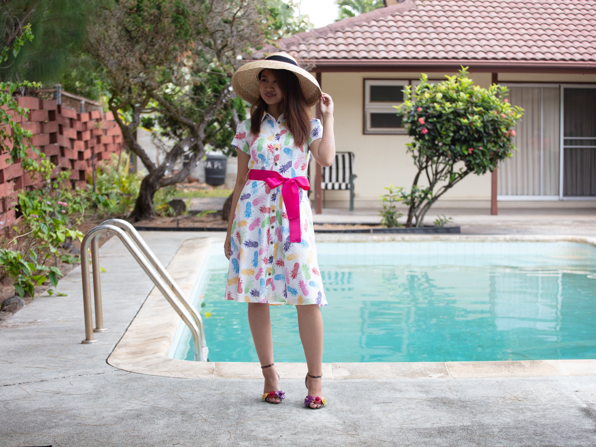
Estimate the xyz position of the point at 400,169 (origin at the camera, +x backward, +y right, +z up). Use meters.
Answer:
(-10.65, 1.82, 0.95)

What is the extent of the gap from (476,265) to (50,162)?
520cm

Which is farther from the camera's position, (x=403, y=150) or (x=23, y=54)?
(x=403, y=150)

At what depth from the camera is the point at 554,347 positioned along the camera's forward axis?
4.09 meters

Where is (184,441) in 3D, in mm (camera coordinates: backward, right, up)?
(-2127, -401, -768)

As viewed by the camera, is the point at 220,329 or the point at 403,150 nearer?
the point at 220,329

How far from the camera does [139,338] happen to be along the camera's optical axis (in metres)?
3.34

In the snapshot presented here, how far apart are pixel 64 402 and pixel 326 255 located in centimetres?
467

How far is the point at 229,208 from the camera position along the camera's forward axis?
9.00m

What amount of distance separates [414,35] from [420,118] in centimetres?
362

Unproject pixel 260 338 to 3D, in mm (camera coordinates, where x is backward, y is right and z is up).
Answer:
(-2565, -160, -488)

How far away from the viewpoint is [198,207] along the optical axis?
1060 centimetres

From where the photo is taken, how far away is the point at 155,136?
9.96 meters

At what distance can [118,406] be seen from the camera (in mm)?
2436

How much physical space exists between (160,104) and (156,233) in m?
2.01

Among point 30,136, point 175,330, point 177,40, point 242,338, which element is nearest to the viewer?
point 175,330

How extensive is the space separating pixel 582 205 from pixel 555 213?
1.27 metres

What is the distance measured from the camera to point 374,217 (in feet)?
30.1

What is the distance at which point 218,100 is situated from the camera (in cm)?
811

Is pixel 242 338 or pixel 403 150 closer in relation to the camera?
pixel 242 338

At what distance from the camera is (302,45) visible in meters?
10.0

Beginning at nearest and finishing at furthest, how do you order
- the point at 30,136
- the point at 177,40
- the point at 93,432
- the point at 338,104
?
1. the point at 93,432
2. the point at 30,136
3. the point at 177,40
4. the point at 338,104

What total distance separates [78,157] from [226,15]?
3278mm
